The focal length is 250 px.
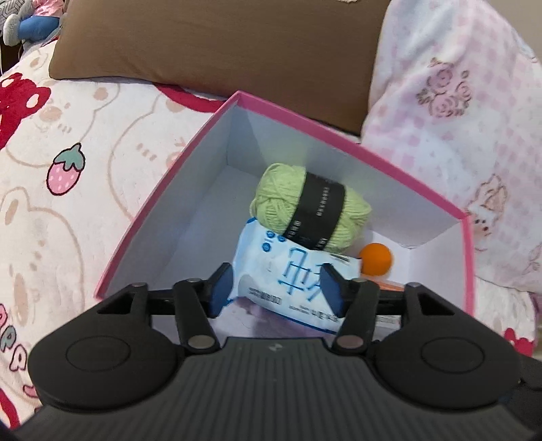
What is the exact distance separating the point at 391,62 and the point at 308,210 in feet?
0.70

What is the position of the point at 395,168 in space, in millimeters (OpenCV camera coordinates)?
(119, -41, 225)

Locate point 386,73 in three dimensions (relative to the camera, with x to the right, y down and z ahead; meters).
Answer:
(0.139, -0.168, 0.257)

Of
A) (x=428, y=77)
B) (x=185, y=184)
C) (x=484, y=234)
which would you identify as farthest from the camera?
(x=484, y=234)

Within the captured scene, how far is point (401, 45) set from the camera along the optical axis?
22.6cm

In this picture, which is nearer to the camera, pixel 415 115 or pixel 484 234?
pixel 415 115

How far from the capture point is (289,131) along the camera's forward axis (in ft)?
0.77

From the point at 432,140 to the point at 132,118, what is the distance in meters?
0.40

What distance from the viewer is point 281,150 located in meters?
0.26

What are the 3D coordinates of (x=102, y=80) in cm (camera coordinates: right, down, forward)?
(-29.5, -22.4, 32.0)

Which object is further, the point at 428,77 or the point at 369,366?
the point at 428,77

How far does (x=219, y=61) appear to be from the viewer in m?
0.30

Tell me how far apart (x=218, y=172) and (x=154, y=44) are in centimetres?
22.6

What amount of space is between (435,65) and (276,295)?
29.5cm

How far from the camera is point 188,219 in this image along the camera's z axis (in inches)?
9.58

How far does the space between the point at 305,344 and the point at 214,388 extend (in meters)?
0.03

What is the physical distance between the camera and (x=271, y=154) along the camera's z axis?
266mm

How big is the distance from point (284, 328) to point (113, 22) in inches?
19.05

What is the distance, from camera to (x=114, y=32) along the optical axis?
0.26m

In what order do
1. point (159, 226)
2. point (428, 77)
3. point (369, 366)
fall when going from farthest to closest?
point (428, 77), point (159, 226), point (369, 366)

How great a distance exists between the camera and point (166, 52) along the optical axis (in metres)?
0.29

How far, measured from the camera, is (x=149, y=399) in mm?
38

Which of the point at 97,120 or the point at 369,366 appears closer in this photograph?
the point at 369,366
